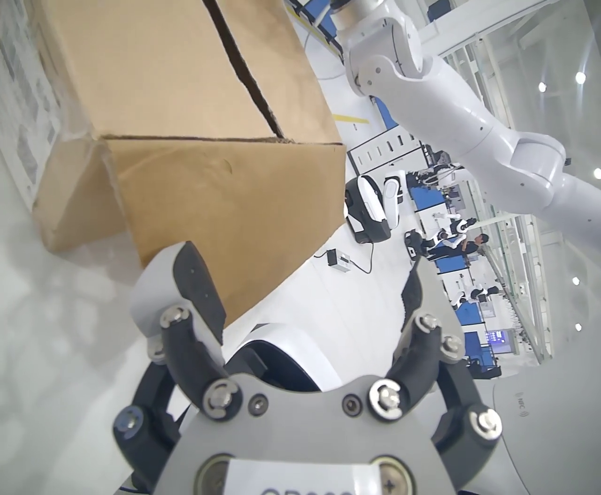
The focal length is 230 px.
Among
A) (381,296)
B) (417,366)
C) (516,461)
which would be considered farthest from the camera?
(381,296)

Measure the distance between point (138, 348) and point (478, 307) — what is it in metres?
7.334

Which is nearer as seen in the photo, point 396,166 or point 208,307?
point 208,307

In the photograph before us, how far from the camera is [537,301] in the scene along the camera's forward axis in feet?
17.111

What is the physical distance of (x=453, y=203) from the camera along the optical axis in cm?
553.9

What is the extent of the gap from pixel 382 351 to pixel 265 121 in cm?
247.2

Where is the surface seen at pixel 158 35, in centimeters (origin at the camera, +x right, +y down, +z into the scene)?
(-7.8, -11.1, 10.8)

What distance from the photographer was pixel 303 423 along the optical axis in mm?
53

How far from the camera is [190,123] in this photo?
0.112 m

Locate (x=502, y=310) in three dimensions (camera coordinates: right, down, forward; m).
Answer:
(5.022, 1.620, 5.523)

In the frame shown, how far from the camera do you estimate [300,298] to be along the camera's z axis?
137.8cm

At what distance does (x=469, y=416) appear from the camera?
0.061 m

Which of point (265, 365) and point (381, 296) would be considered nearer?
point (265, 365)

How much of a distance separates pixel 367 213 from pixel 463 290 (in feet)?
17.129

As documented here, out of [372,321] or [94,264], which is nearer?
[94,264]

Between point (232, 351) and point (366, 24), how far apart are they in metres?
0.439

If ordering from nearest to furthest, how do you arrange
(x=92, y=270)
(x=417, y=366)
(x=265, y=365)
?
(x=417, y=366) → (x=92, y=270) → (x=265, y=365)

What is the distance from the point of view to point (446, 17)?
4.025 metres

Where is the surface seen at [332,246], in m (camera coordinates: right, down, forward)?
(0.224, -0.010, 1.944)

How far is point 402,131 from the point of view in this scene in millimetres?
2717

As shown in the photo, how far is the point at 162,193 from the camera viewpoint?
4.00 inches

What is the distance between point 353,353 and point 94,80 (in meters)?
1.927

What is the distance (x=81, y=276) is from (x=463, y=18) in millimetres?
6678
